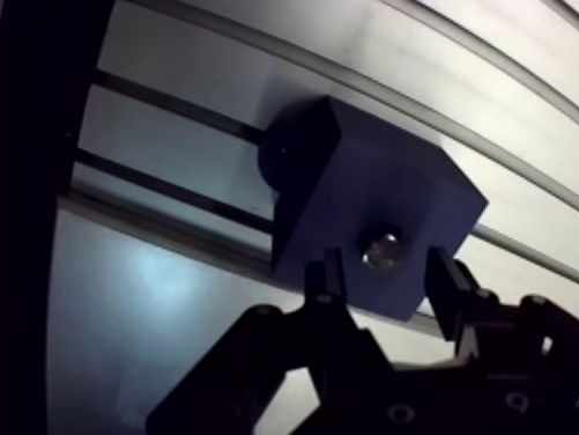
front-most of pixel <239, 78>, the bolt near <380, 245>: the bolt near <380, 245>
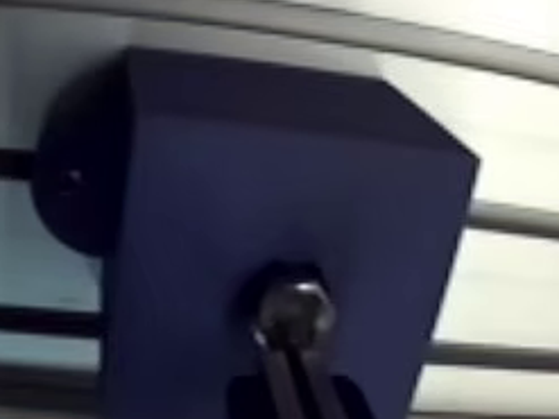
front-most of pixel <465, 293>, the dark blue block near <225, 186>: the dark blue block near <225, 186>
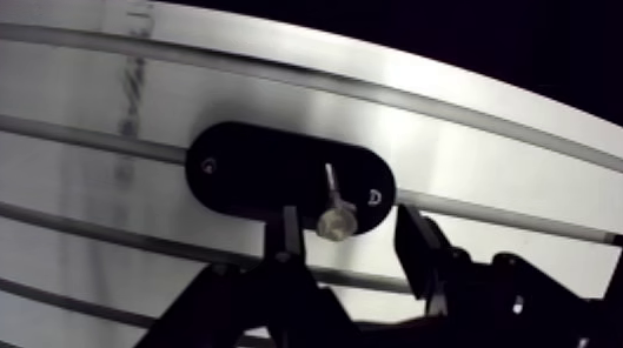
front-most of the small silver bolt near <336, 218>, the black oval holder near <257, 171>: the small silver bolt
